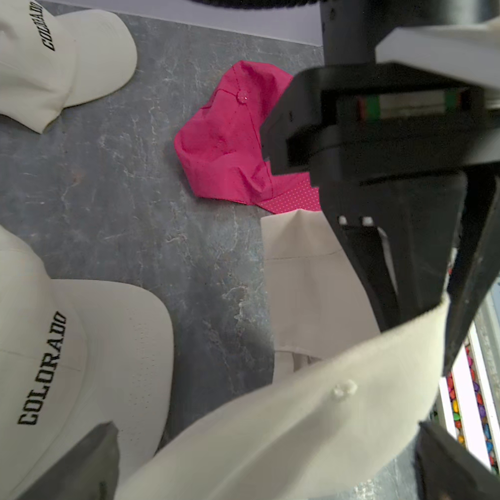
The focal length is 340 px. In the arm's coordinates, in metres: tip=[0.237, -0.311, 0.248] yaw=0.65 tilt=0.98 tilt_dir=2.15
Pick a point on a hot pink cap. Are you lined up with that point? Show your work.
Hot pink cap: at (217, 145)
Spot straight below the gripper: (234, 447)
Offset right in the image ≈ -0.032 m
Offset up in the image ≈ 0.305 m
Image right, in the arm's axes = (cos(yaw), sin(yaw)) = (cos(0.65), sin(0.65)) = (0.796, 0.605)
Image up, in the arm's axes = (-sin(yaw), cos(yaw)) = (-0.605, 0.796)
Move = offset right * image right + offset up * image up = -0.032 * (0.796, 0.605) + 0.305 * (-0.605, 0.796) = (-0.210, 0.223) m
Goal = tip + move = (0.237, -0.311) + (-0.210, 0.223) = (0.027, -0.088) m
Distance to move = sqrt((-0.210)^2 + 0.223^2) = 0.306 m
Lined up (within 0.02 m)? 0.306 >= 0.02, so no
